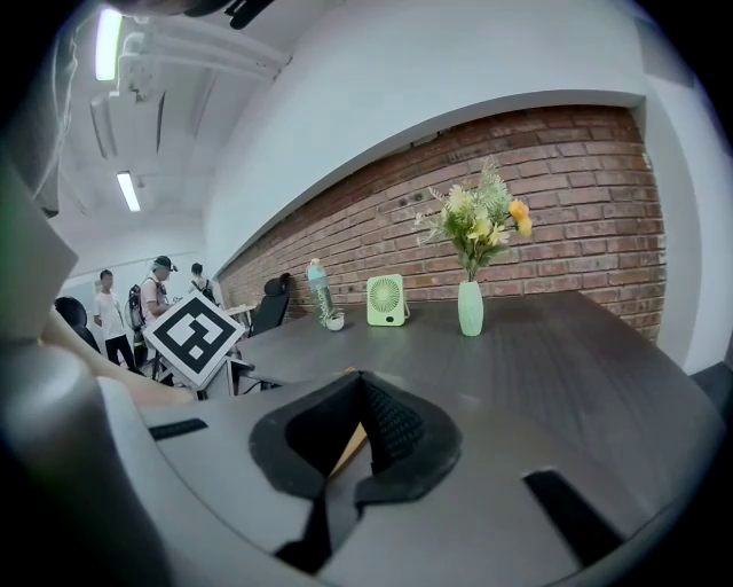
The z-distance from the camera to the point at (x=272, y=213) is 107.4 cm.
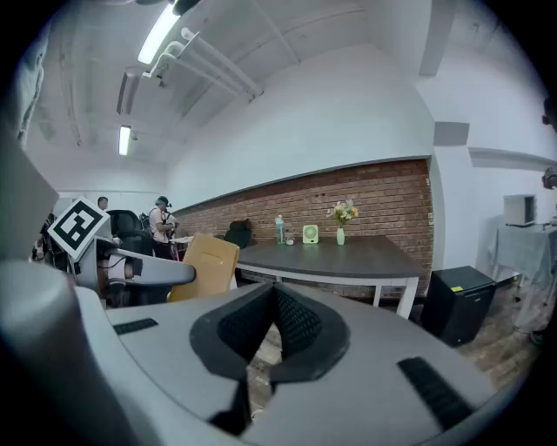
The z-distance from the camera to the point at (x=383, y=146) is 85.6 cm.
